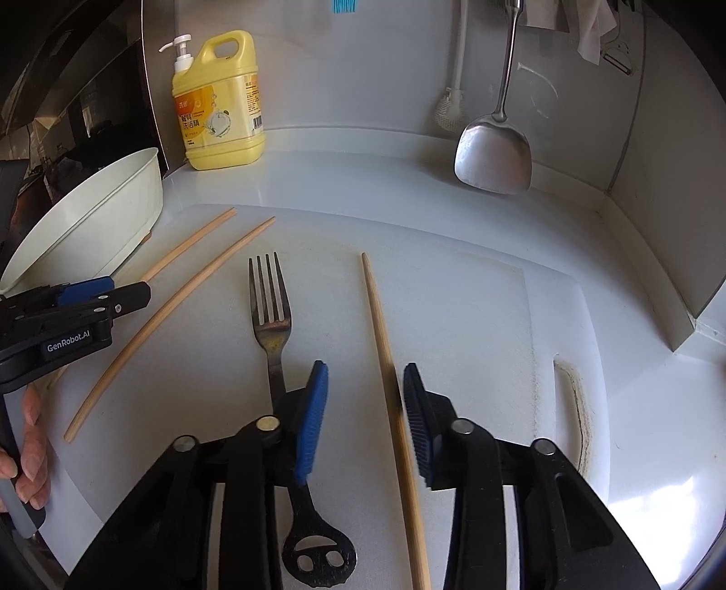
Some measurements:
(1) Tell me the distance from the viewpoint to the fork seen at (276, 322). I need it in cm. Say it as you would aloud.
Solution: Fifteen centimetres.
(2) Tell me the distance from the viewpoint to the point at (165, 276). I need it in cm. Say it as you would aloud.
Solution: Eighteen centimetres.
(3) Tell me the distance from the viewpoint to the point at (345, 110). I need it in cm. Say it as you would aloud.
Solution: Thirty-three centimetres.
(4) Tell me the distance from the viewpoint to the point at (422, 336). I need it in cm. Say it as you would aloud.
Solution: Fifteen centimetres.
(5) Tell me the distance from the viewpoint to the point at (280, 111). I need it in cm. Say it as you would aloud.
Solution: Thirty-four centimetres.
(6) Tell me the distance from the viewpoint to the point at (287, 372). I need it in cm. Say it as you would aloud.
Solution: Thirteen centimetres.
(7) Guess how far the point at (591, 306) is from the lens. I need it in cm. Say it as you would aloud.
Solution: Eighteen centimetres.
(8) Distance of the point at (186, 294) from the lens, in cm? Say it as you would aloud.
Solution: Seventeen centimetres.
